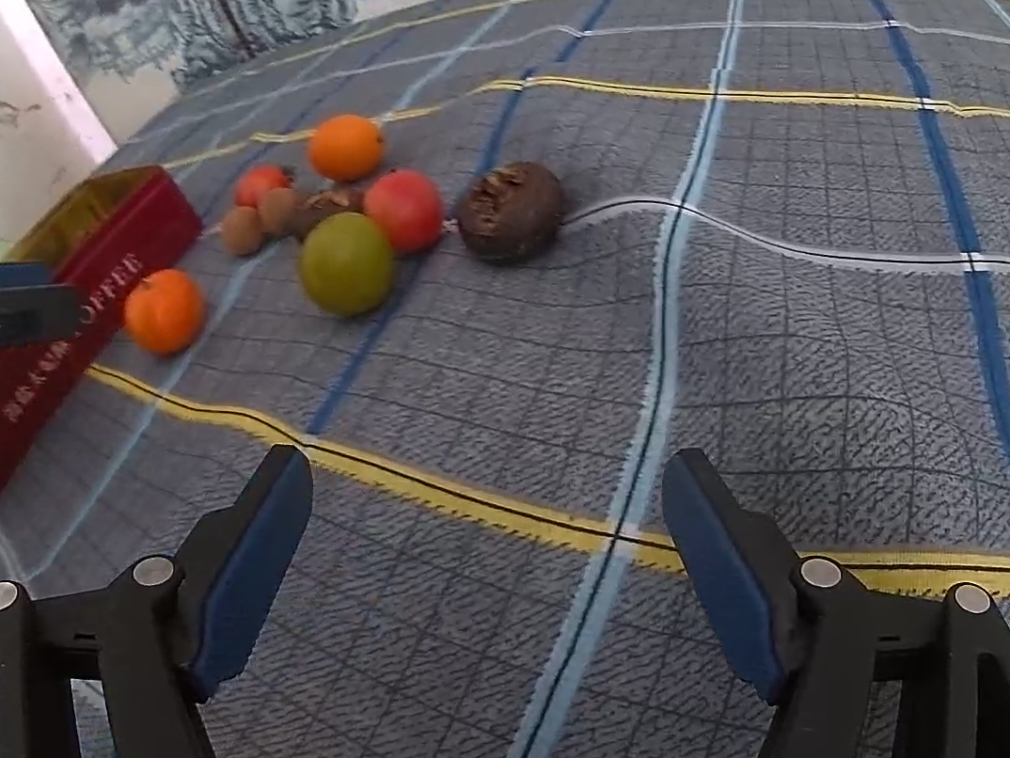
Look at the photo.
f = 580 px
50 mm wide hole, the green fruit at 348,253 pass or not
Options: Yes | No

Yes

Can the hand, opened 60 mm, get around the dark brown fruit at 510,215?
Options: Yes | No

Yes

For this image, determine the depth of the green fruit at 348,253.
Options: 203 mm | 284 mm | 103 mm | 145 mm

203 mm

